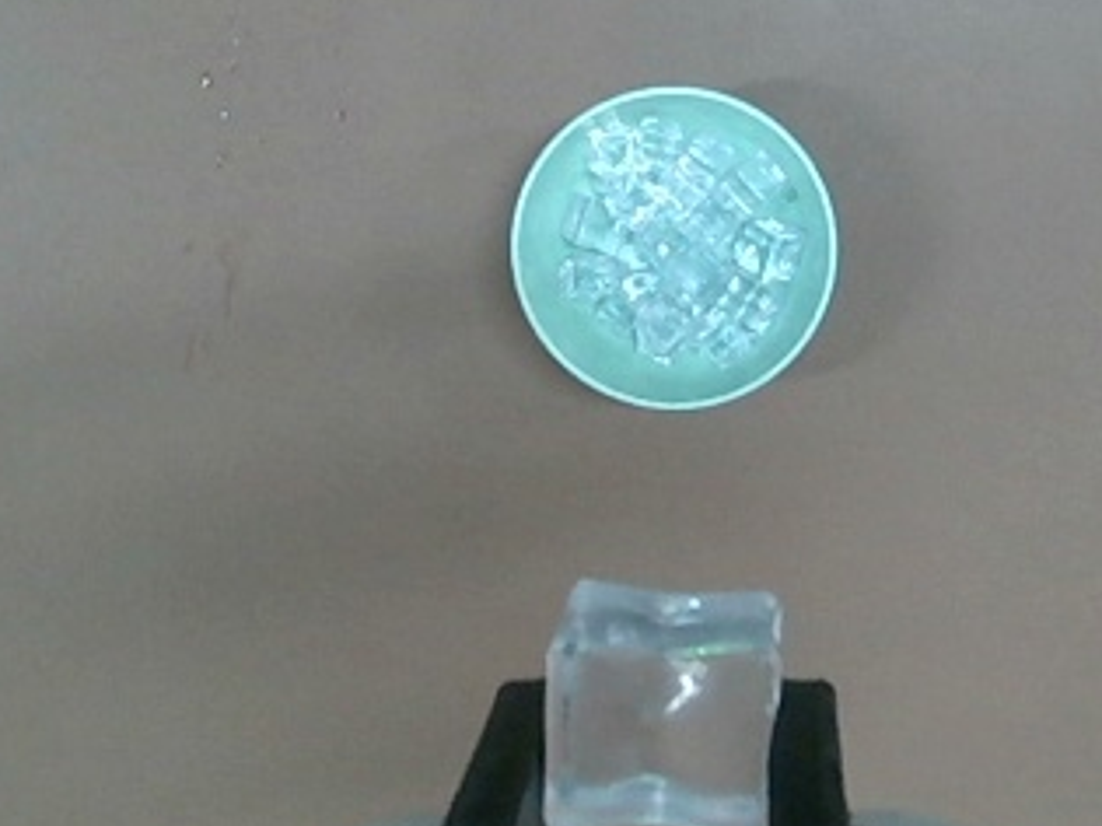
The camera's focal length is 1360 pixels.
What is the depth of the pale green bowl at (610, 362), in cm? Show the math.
Physical span ≈ 13.9 cm
Edge pixels: (512, 248), (837, 248)
Span in the image = 837 − 512 = 325 px
Depth = focal length × physical span / span in the image = 1360 × 13.9 / 325 = 58.2 cm
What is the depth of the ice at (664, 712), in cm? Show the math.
Physical span ≈ 2.4 cm
Edge pixels: (549, 707), (772, 717)
Span in the image = √((772 − 549)² + (717 − 707)²) = 223 px
Depth = focal length × physical span / span in the image = 1360 × 2.4 / 223 = 14.6 cm
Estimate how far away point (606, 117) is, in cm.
56.8
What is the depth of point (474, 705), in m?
0.647
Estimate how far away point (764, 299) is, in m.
0.589
